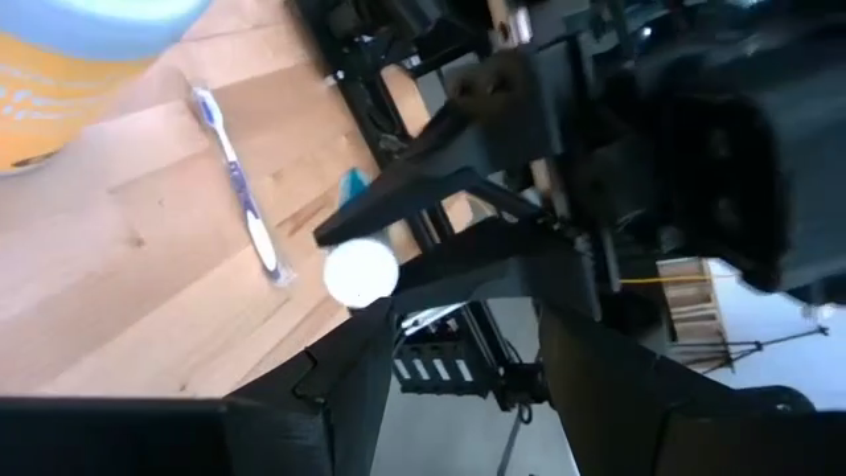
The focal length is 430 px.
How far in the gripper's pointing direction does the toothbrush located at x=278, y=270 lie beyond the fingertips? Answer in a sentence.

The forward offset of the toothbrush located at x=278, y=270 from the gripper's fingertips along the approach axis is 11.6in.

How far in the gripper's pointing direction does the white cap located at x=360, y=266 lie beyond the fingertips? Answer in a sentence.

The forward offset of the white cap located at x=360, y=266 from the gripper's fingertips along the approach axis is 0.8in.

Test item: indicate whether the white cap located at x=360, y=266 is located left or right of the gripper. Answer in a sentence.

Aligning the TCP with the white cap located at x=360, y=266 requires a shift to the left.

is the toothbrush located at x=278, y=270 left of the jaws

Yes.

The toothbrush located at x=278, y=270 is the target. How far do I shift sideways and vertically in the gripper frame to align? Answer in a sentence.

To center the toothbrush located at x=278, y=270 on the tool axis, the gripper moves 6.3in to the left and 4.6in down.

